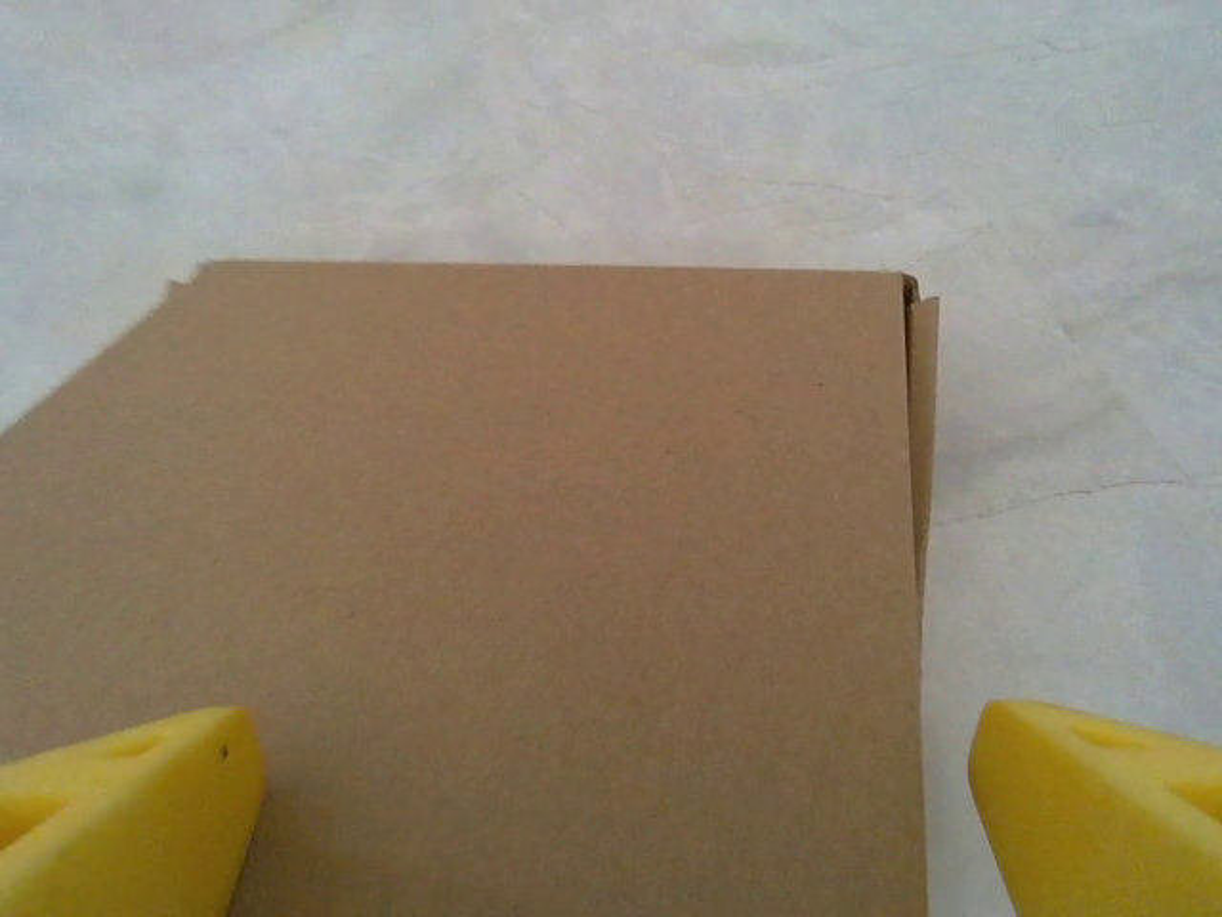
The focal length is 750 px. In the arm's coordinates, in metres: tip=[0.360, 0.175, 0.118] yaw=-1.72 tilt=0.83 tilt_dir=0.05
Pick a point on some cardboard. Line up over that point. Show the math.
Cardboard: pixel (545, 553)
Spot straight below the gripper: (627, 743)
Offset right in the image ≈ -0.016 m
Offset up in the image ≈ 0.030 m
Image right, in the arm's axes = (cos(yaw), sin(yaw)) = (cos(-1.72), sin(-1.72)) = (-0.149, -0.989)
Image up, in the arm's axes = (-sin(yaw), cos(yaw)) = (0.989, -0.149)
Move = offset right × image right + offset up × image up = -0.016 × (-0.149, -0.989) + 0.030 × (0.989, -0.149) = (0.032, 0.011) m
New position = tip + move = (0.360, 0.175) + (0.032, 0.011) = (0.392, 0.186) m
Distance to move = √(0.032² + 0.011²) = 0.034 m
Already lined up (within 0.02 m)? 0.034 ≥ 0.02, so no
